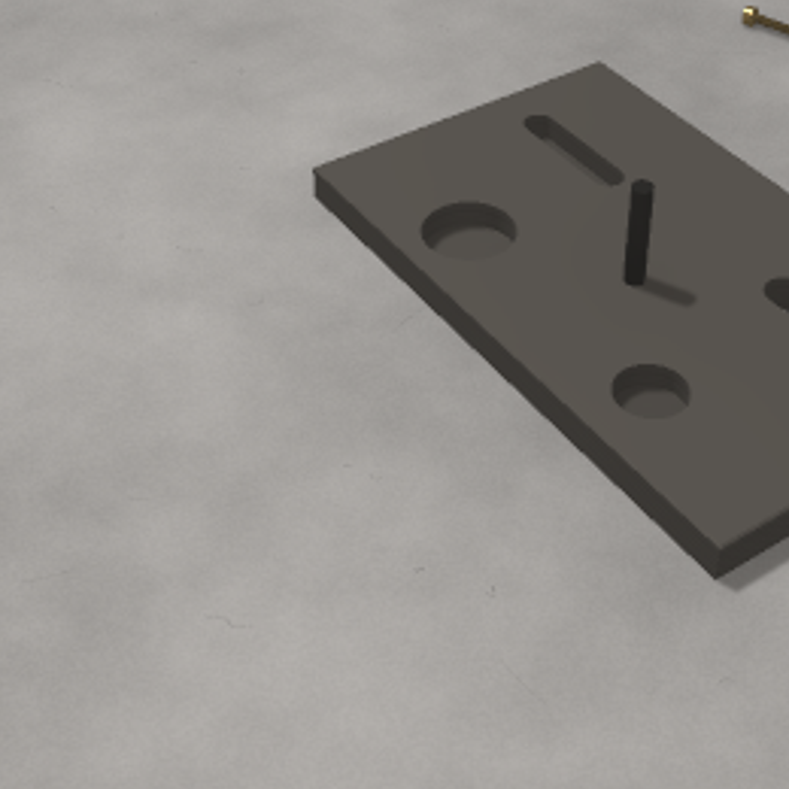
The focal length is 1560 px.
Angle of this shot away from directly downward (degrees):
47
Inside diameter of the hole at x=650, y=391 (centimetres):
1.7
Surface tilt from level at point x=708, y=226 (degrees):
0
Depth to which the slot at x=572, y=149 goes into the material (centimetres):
0.7
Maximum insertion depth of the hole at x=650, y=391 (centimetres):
0.6
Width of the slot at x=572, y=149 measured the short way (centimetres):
0.8
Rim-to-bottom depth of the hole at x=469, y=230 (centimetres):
0.7
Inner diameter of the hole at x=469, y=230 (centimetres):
2.2
